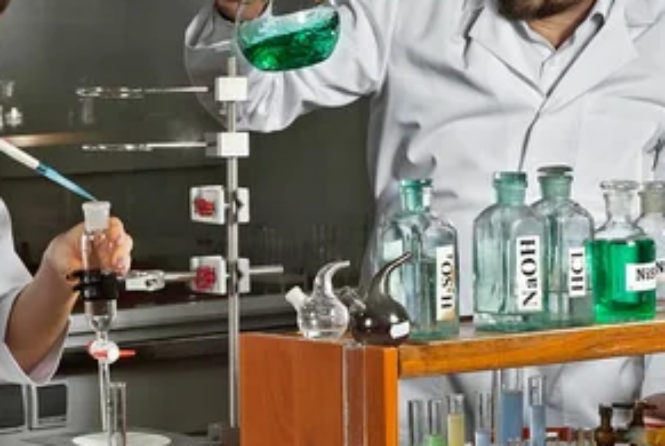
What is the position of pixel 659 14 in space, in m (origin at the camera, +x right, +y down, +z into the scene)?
(0.53, -0.34, 5.31)

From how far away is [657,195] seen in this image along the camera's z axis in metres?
3.58

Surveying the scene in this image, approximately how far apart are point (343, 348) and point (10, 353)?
86 cm

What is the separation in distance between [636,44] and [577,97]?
0.14 metres

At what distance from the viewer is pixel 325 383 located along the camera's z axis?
3.23 metres

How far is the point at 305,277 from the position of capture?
666 cm

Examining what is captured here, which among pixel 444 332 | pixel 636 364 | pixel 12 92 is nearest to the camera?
pixel 444 332

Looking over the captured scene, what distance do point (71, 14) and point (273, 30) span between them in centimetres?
261

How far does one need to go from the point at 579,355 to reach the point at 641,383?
149 centimetres

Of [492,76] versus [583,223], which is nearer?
[583,223]

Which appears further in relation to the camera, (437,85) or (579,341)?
(437,85)

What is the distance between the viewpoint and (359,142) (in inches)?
267

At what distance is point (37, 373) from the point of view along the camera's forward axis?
3.99 m

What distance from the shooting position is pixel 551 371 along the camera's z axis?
4.98 metres

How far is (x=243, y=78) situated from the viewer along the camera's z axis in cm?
471

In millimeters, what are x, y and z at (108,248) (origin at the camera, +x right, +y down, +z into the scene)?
(-242, 27, 3531)

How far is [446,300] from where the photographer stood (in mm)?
3307

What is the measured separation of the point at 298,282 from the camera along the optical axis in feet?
22.0

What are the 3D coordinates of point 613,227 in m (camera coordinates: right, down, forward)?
(0.30, 0.00, 3.50)

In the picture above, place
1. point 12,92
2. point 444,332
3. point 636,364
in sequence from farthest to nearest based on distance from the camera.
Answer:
point 12,92 > point 636,364 > point 444,332

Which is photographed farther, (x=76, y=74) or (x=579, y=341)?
(x=76, y=74)

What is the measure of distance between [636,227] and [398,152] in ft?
6.19

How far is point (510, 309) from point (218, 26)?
1.59 m
